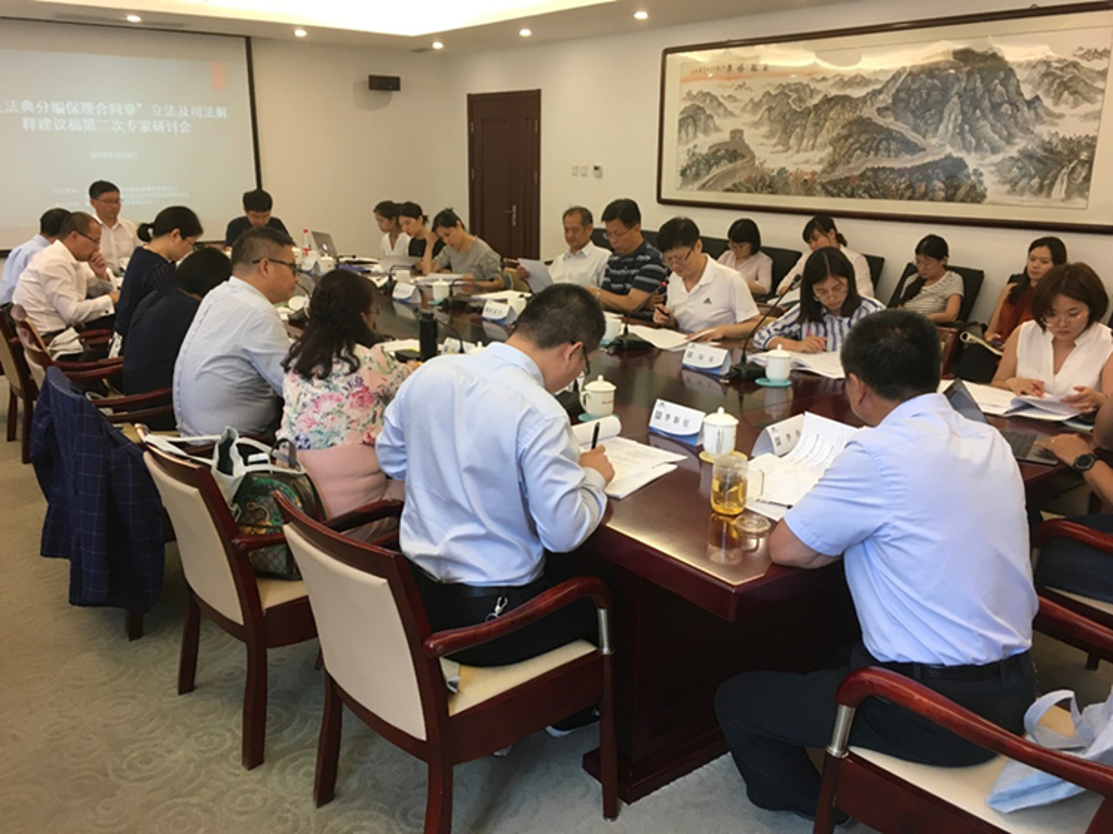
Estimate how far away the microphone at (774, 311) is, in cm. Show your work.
Opposite edges: (794, 280), (754, 382)
Actual span across the view ≈ 42.6 cm
Apparent span = sqrt((794 - 754)^2 + (382 - 280)^2) = 110 px
Focal length ≈ 930 px
Depth = focal length * actual span / apparent span = 930 * 42.6 / 110 = 360.2 cm
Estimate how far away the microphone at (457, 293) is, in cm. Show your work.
Opposite edges: (435, 304), (470, 304)
Actual span across the view ≈ 19.0 cm
Apparent span = 470 - 435 = 35 px
Depth = focal length * actual span / apparent span = 930 * 19.0 / 35 = 504.9 cm
